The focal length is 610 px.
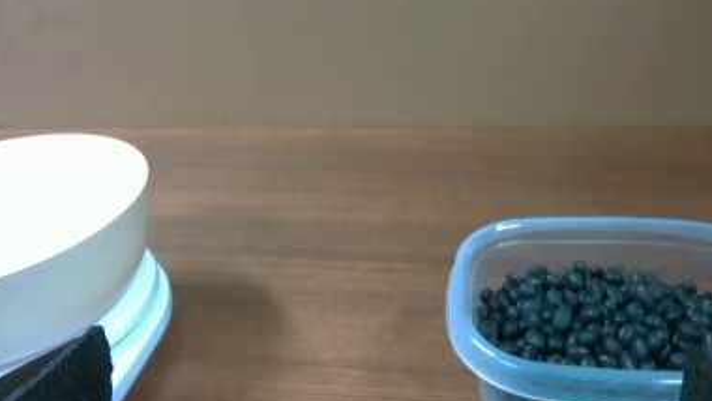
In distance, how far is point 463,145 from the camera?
58.2 cm

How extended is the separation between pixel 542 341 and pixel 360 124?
0.388 m

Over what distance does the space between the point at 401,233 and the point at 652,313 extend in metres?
0.212

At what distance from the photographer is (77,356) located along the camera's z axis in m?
0.091

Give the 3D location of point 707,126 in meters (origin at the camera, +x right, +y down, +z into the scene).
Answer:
(0.350, -0.073, 0.572)

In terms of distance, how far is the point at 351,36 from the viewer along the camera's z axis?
58.9 cm

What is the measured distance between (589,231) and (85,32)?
0.548 metres

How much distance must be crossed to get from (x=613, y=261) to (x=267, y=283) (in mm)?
226

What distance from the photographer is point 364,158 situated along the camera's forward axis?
1.888 ft

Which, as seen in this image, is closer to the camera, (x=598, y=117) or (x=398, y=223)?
(x=398, y=223)

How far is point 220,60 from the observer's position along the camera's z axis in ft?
2.060

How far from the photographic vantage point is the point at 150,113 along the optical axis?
2.215 feet

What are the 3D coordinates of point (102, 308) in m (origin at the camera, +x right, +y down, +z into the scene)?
(-0.131, 0.055, 0.334)

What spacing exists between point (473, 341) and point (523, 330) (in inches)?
2.00

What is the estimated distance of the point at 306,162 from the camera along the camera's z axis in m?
0.581

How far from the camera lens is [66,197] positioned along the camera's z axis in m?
0.415

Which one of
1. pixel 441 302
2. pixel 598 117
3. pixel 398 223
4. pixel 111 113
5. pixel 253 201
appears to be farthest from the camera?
pixel 111 113

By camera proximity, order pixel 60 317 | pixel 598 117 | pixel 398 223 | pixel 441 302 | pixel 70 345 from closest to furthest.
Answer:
pixel 70 345 → pixel 60 317 → pixel 441 302 → pixel 398 223 → pixel 598 117

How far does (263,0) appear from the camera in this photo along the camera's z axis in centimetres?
58.6

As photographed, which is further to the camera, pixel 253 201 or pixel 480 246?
pixel 253 201

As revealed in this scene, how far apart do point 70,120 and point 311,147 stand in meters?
0.293

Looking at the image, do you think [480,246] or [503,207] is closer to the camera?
[480,246]

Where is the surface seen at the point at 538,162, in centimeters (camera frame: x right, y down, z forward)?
(16.8, -3.5, 54.3)
